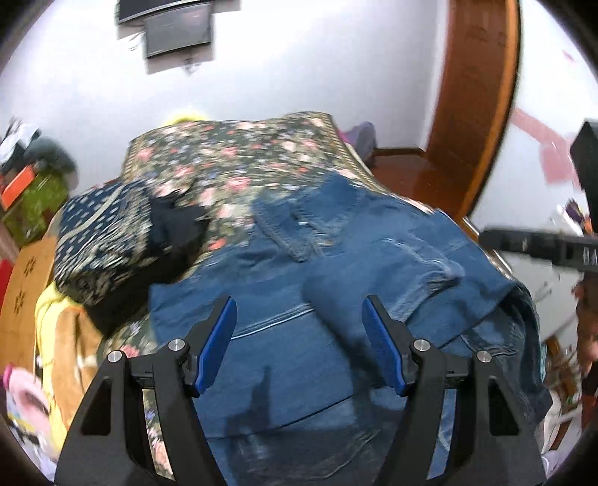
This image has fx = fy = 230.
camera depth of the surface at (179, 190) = 46.7 cm.
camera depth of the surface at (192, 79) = 98.0 cm.
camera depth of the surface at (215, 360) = 7.6 cm.
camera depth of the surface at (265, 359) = 20.2 cm.
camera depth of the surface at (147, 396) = 20.8 cm.
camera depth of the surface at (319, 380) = 18.1 cm.
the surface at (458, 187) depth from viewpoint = 165.0 cm.
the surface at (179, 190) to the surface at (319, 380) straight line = 47.6 cm.
